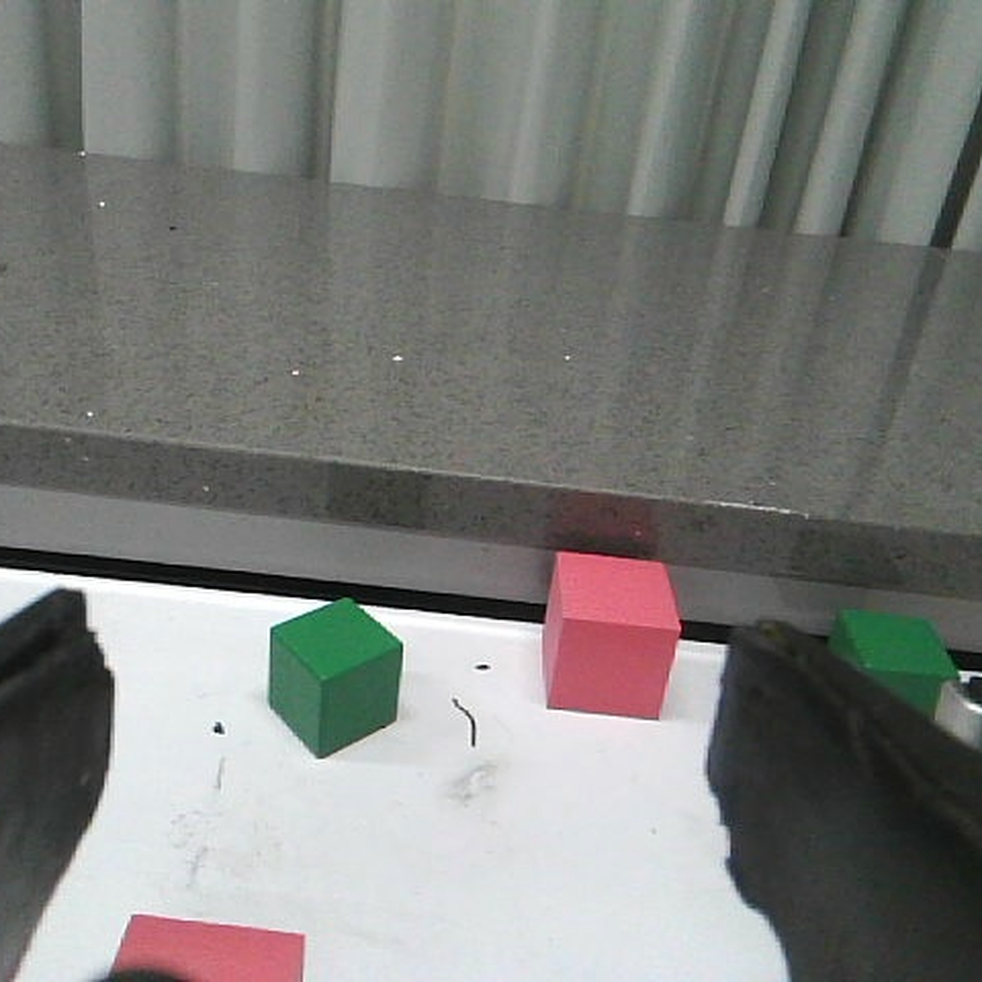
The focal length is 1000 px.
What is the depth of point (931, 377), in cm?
75.6
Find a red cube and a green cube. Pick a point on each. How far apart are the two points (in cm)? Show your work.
Red cube: at (612, 631), depth ≈ 50.4 cm
Green cube: at (334, 674), depth ≈ 46.7 cm
Gap in the image plane ≈ 13.7 cm
Depth gap = 50.4 − 46.7 = 3.7 cm
Total distance = √(gap in the image plane² + depth gap²) = √(13.7² + 3.7²) = 14.2 cm
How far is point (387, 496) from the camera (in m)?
0.56
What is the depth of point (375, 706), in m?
0.49
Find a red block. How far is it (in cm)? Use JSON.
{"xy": [209, 950], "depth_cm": 32.6}
